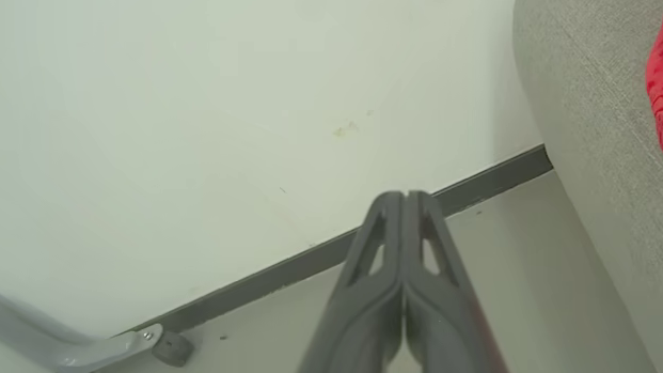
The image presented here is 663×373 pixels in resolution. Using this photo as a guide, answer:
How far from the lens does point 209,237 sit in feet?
2.689

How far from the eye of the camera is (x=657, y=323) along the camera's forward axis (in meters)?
0.259

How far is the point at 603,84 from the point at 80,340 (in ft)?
3.148

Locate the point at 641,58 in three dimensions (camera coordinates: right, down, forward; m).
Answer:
(0.176, -0.074, 0.275)

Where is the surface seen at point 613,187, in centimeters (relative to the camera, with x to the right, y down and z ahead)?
(16.5, 0.0, 28.5)

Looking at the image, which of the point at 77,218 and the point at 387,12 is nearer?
the point at 387,12

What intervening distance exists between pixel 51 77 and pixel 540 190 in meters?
0.623

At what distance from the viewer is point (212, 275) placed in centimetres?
86.9

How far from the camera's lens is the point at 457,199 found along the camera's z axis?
2.436ft

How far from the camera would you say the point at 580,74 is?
0.328 meters

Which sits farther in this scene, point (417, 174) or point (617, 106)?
point (417, 174)

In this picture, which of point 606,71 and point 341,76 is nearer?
point 606,71

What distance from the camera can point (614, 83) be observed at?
0.288m

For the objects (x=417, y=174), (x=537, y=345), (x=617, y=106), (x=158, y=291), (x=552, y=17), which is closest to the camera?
(x=617, y=106)

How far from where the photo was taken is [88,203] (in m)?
0.786

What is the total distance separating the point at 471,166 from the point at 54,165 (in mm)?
549

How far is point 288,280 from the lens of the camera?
86.3 centimetres

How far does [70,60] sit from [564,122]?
0.552 m

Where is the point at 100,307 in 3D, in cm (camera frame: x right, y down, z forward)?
(-37.0, 19.7, 92.5)

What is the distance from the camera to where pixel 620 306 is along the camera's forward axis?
518 millimetres

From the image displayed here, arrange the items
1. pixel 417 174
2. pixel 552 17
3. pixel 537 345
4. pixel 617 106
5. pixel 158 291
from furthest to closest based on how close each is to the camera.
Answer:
pixel 158 291
pixel 417 174
pixel 537 345
pixel 552 17
pixel 617 106

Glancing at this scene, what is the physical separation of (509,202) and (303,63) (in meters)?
0.336

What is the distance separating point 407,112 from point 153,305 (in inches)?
21.39
